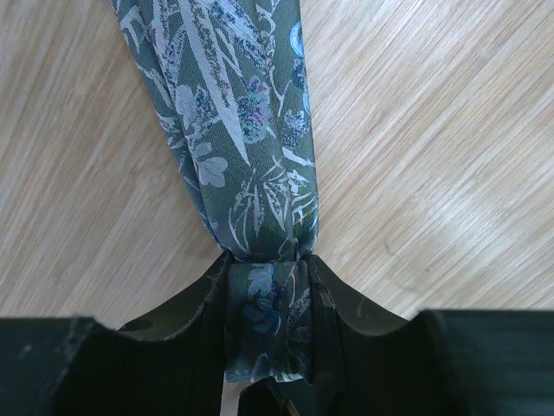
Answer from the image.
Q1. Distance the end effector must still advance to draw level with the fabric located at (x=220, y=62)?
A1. 0.7 inches.

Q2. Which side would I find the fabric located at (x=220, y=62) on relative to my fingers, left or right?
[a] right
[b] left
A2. b

